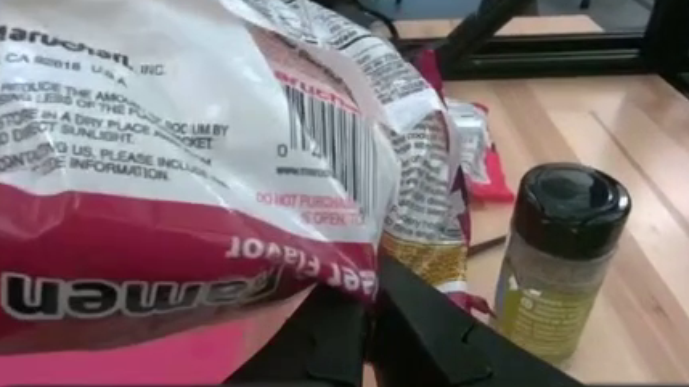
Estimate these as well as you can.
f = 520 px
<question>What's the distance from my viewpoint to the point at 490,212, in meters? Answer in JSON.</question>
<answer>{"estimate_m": 0.376}</answer>
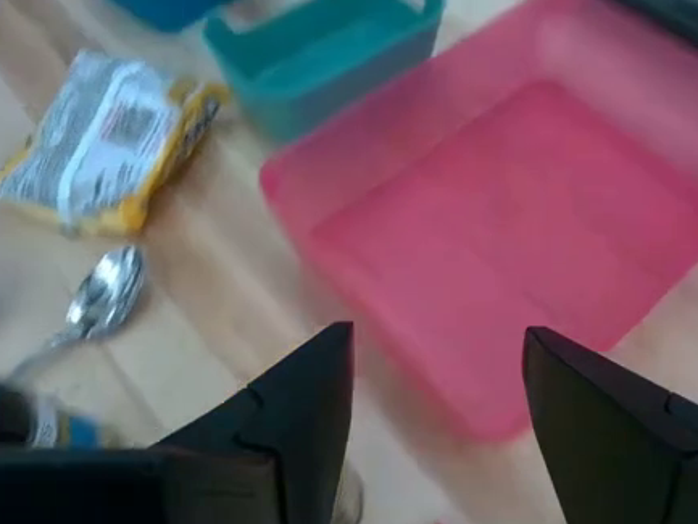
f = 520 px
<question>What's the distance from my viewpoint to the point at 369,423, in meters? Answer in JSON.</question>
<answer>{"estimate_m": 0.274}</answer>
